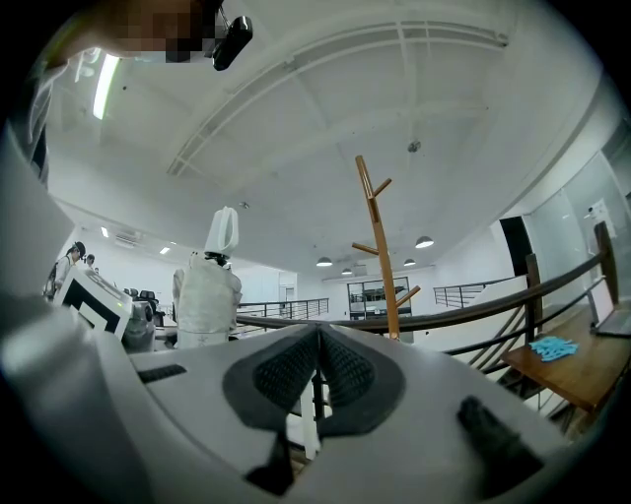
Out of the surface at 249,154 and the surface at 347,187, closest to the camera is the surface at 249,154.
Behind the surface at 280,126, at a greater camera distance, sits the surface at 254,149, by 0.3 m.
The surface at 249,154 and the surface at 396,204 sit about 3.7 m from each other.
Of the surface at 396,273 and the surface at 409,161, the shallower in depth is the surface at 409,161.
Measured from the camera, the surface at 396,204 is 3.7 m away.
